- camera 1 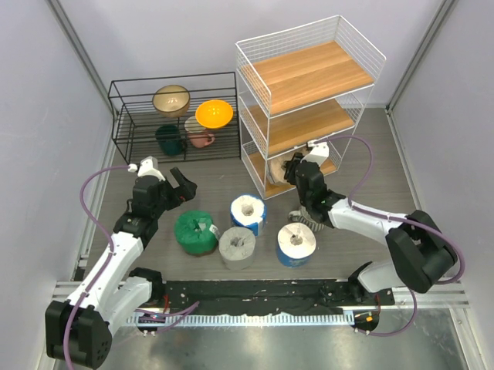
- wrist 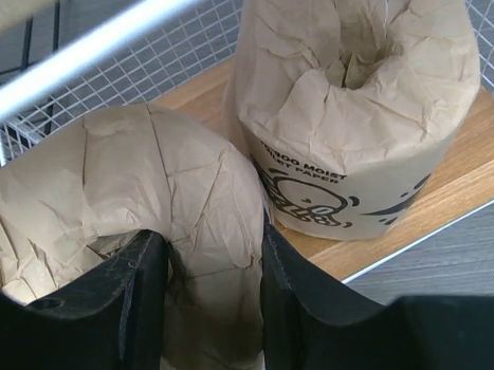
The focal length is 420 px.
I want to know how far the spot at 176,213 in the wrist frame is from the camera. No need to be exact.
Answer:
12 centimeters
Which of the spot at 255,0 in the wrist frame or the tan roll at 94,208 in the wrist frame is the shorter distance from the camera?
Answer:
The tan roll at 94,208 in the wrist frame
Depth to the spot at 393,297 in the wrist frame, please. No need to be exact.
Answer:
25 centimeters
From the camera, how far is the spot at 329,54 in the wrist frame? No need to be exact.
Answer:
18 centimeters
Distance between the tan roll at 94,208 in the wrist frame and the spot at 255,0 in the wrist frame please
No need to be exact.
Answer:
12 centimeters
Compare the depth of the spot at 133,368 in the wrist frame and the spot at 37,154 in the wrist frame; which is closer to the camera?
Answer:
The spot at 133,368 in the wrist frame
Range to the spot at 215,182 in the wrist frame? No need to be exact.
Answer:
12 centimeters
